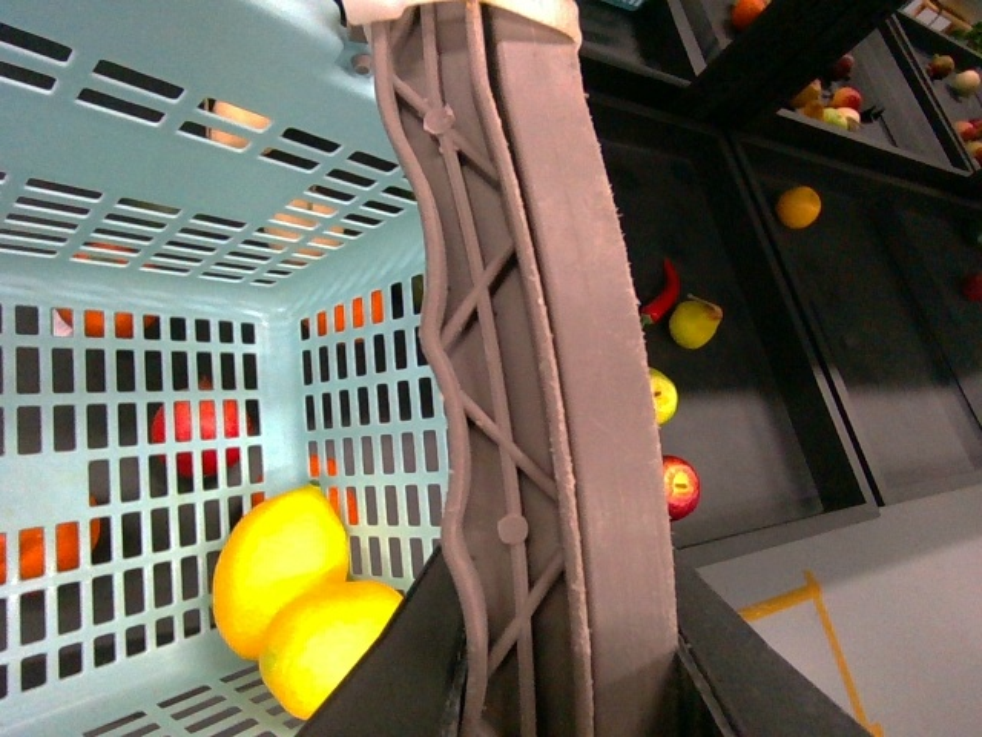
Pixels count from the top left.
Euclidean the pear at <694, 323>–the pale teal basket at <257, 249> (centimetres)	74.9
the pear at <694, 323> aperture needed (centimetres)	6.8
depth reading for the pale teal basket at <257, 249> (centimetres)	29.0
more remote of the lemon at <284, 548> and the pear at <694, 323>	pear
